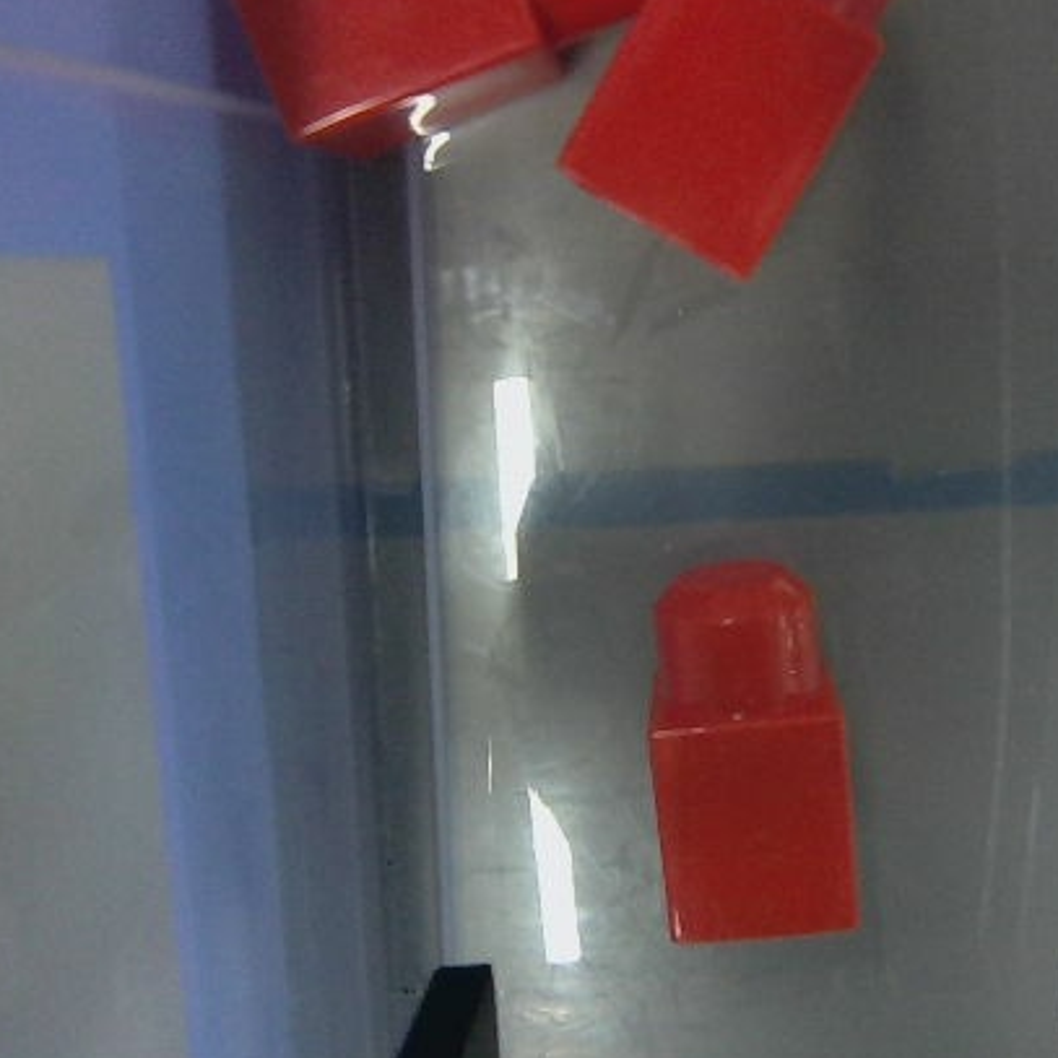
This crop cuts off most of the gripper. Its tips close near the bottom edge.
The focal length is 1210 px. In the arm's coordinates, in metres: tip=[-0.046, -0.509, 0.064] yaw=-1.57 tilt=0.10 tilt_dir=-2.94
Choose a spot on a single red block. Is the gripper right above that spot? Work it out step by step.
Single red block: pixel (755, 760)
Where the gripper would land: (759, 892)
Gap right in the image ≈ 0.000 m
Gap up in the image ≈ 0.023 m
Image right, in the arm's axes = (cos(yaw), sin(yaw)) = (cos(-1.57), sin(-1.57)) = (0.001, -1.000)
Image up, in the arm's axes = (-sin(yaw), cos(yaw)) = (1.000, 0.001)
Move = gap right * image right + gap up * image up = 0.000 * (0.001, -1.000) + 0.023 * (1.000, 0.001) = (0.023, 0.000) m
Goal = tip + move = (-0.046, -0.509) + (0.023, 0.000) = (-0.023, -0.509) m
Length of the move = sqrt(0.023^2 + 0.000^2) = 0.023 m
Lined up (within 0.02 m)? 0.023 >= 0.02, so no
